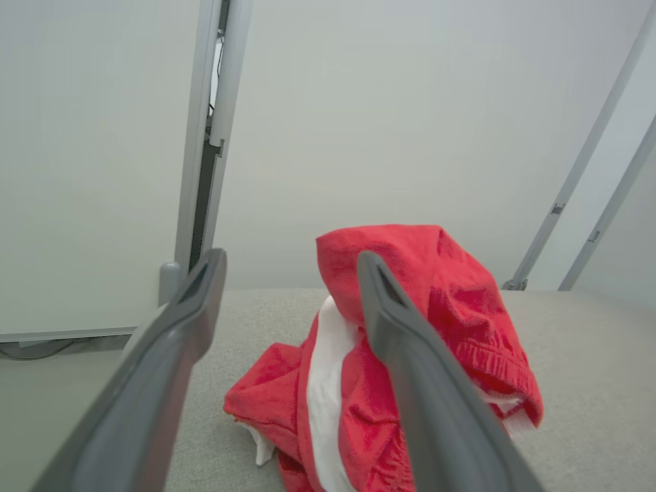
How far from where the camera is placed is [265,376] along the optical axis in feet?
0.764

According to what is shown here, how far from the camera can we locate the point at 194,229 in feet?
2.141

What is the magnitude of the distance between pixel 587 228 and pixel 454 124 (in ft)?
2.088

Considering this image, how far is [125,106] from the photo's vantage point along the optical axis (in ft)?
1.634

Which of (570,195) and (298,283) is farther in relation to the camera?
(570,195)

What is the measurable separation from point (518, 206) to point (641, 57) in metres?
0.501

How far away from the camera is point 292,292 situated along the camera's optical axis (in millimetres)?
473

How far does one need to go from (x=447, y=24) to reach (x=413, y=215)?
424mm

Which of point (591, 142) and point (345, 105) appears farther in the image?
point (591, 142)

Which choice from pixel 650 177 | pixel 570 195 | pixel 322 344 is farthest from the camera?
pixel 570 195

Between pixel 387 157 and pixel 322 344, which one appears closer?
pixel 322 344

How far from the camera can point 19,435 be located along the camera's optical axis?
1.607 feet

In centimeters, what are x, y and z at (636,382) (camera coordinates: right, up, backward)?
(39.7, -17.6, -44.8)

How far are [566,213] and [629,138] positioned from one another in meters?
0.268

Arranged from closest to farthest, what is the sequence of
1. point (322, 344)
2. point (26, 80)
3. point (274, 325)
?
point (322, 344)
point (274, 325)
point (26, 80)

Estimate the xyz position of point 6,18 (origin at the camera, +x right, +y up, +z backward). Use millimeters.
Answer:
(-431, 308, -384)

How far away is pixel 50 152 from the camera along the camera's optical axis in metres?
0.475

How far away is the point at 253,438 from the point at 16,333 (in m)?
0.629

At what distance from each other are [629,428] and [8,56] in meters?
0.882

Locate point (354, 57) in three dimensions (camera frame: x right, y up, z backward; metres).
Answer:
(0.050, 0.357, -0.632)

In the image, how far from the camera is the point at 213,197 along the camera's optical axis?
0.633 metres

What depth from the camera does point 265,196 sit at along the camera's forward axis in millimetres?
682

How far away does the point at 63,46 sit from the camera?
42.8 cm
